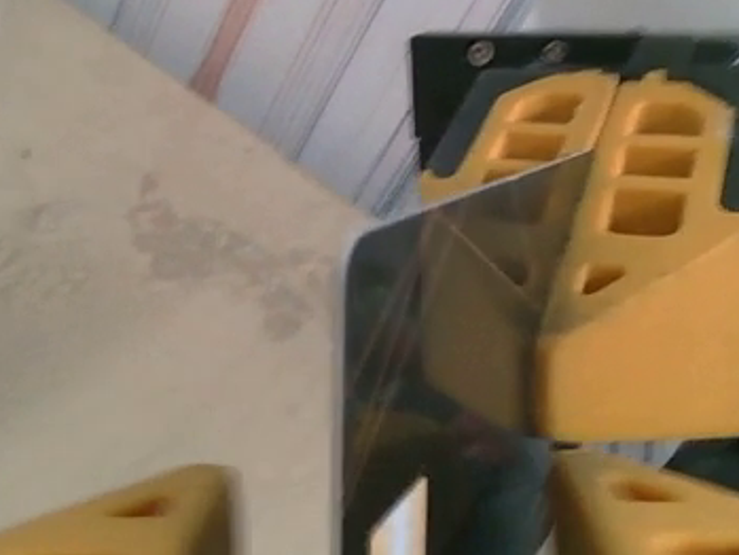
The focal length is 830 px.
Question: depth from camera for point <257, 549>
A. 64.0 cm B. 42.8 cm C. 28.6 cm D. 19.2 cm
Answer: B

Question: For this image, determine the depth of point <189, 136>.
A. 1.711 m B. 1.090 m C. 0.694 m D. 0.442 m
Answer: C

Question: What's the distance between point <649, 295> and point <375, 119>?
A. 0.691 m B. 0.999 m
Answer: A

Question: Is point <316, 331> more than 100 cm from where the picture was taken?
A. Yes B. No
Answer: B

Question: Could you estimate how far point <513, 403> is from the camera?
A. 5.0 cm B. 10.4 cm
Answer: B

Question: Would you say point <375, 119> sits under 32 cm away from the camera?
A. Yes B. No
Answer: B

